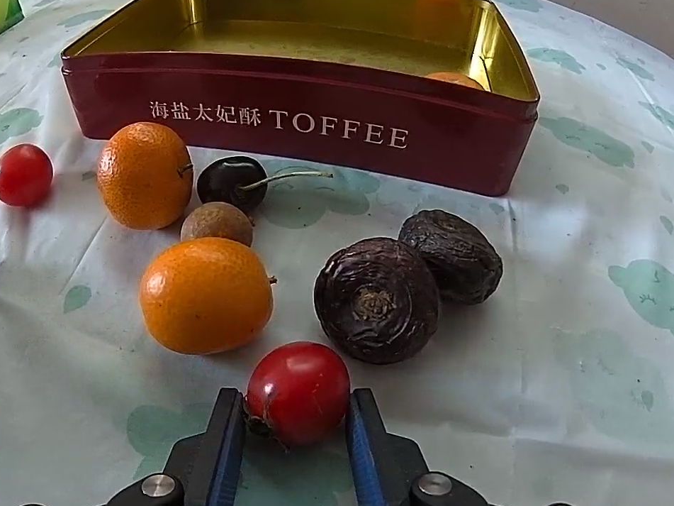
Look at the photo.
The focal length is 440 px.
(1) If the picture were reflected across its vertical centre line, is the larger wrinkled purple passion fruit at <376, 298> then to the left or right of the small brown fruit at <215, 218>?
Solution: Left.
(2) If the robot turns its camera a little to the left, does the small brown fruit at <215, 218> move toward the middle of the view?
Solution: Yes.
